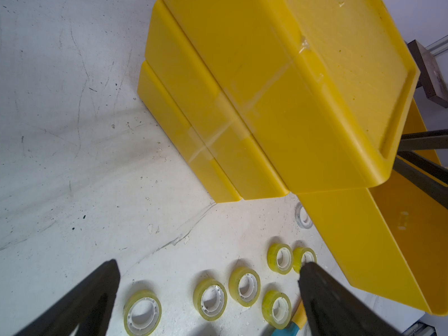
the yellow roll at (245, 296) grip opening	5.2 centimetres
